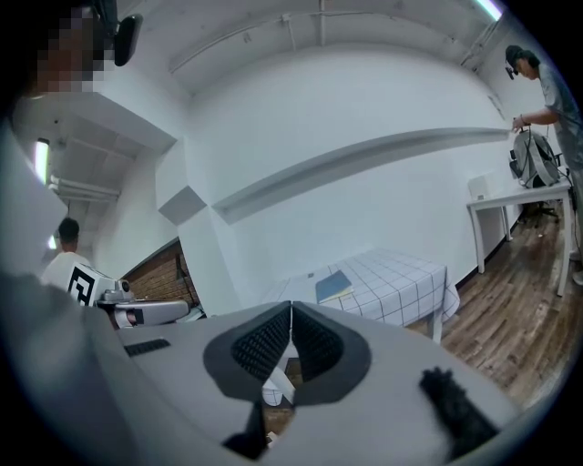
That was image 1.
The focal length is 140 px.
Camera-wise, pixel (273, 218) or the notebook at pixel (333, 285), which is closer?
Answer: The notebook at pixel (333, 285).
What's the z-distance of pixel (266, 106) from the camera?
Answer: 859 millimetres.
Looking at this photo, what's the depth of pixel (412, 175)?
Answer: 856 millimetres.
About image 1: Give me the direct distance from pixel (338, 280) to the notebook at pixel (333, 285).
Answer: 39 millimetres.
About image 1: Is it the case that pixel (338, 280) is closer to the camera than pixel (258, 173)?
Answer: Yes.
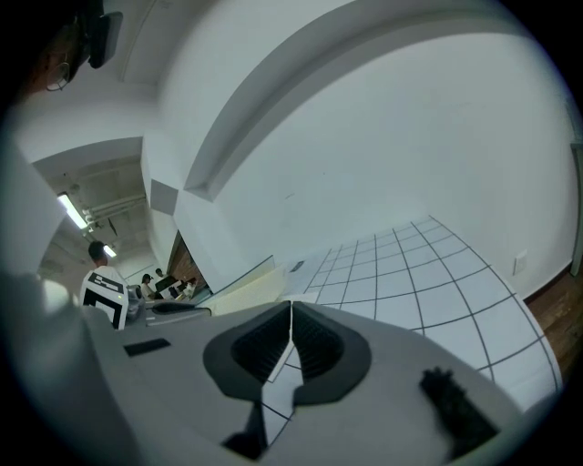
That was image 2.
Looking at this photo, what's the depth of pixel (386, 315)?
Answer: 169 millimetres.
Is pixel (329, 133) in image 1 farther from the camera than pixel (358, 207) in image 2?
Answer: Yes.
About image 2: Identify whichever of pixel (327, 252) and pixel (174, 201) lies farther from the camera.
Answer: Pixel (174, 201).
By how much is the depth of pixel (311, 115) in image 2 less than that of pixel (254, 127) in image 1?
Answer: 458 millimetres.
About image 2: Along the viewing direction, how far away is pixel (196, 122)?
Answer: 487 millimetres.
